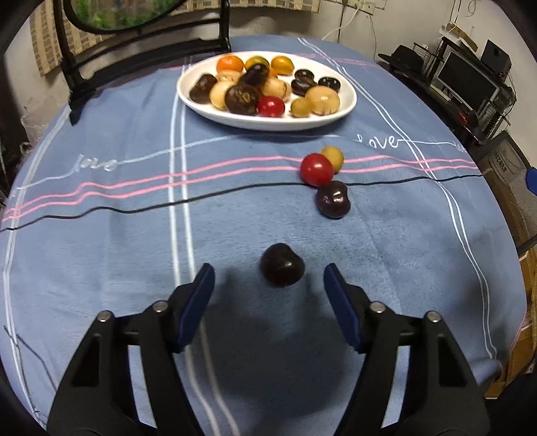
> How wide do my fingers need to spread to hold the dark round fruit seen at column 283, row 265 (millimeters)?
Close to 31 mm.
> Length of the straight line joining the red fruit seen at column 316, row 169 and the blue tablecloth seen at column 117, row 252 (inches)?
Close to 7.5 in.
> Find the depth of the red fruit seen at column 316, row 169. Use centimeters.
Its depth is about 17.8 cm.
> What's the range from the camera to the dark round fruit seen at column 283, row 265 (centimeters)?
Estimated at 13.4 cm.
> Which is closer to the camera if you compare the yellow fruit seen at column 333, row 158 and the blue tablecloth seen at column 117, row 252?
It's the blue tablecloth.
